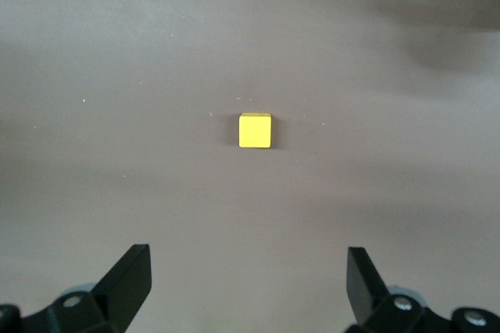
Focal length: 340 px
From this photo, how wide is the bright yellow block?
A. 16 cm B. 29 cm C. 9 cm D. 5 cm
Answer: D.
